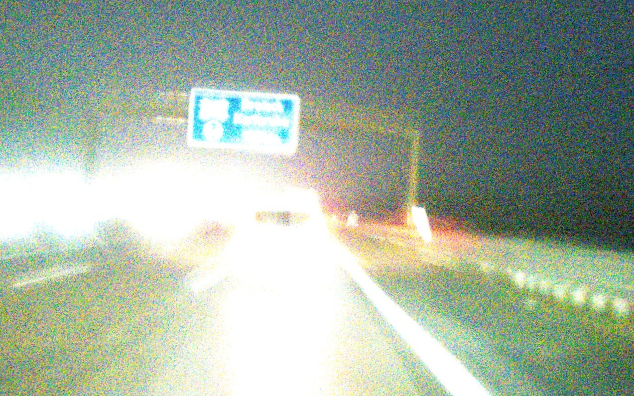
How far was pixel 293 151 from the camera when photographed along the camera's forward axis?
4599cm

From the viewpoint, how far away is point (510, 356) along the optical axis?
29.9 feet

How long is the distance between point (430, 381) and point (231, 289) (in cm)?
742

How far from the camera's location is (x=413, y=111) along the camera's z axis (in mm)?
46379

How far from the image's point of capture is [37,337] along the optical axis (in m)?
9.82

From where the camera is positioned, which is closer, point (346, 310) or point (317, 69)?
point (346, 310)

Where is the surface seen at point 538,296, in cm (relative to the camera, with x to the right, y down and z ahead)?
(444, 189, 1617)

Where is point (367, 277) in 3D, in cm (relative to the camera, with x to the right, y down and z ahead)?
(127, 190, 2029)

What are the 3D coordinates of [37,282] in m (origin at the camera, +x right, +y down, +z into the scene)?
(-6.22, 1.79, 18.08)

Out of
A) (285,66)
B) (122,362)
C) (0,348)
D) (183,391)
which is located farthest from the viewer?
(285,66)

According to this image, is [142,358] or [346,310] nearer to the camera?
[142,358]

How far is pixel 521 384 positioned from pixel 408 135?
3911cm

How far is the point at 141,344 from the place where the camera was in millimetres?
9627

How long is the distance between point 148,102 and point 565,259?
114ft

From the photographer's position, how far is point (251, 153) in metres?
45.9

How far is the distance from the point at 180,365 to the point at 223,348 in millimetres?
1241

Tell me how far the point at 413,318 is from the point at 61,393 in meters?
6.29

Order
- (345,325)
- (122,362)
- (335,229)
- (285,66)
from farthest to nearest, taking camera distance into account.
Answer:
(285,66), (335,229), (345,325), (122,362)

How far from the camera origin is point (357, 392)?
7.17 meters

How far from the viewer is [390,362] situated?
868cm

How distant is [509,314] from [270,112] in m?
34.1

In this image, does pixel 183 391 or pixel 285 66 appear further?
pixel 285 66

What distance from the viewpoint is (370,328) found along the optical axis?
11164mm
